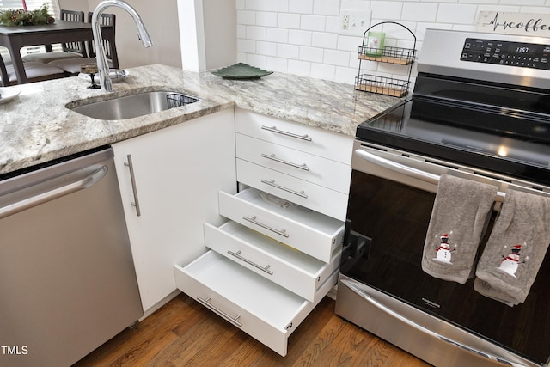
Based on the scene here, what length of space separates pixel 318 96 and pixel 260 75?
1.36 feet

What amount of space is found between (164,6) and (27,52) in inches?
86.3

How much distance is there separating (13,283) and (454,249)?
1268 mm

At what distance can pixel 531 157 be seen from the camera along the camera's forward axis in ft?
3.43

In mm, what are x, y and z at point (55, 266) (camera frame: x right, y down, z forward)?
(-667, 253, 1146)

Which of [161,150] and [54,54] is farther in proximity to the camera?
[54,54]

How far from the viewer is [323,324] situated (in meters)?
1.60

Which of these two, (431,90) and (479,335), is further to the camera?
(431,90)

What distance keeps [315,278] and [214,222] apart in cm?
60

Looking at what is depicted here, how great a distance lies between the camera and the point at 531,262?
1.01m

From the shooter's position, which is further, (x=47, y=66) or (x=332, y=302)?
(x=47, y=66)

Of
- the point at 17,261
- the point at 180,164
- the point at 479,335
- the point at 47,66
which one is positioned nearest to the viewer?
the point at 17,261

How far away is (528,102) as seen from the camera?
4.47 feet

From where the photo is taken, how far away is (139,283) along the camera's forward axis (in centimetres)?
146

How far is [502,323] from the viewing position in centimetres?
118

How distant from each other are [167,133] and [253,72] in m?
0.79

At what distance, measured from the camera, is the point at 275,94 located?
171 cm

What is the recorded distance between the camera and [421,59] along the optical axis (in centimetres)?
153

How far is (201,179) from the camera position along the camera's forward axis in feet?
5.28

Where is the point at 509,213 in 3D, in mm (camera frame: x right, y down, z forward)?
(617, 79, 993)

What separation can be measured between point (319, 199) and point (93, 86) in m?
1.14

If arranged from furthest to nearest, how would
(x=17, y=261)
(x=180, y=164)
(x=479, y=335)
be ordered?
(x=180, y=164) > (x=479, y=335) > (x=17, y=261)

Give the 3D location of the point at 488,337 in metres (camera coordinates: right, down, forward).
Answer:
(0.70, 0.50, 1.23)
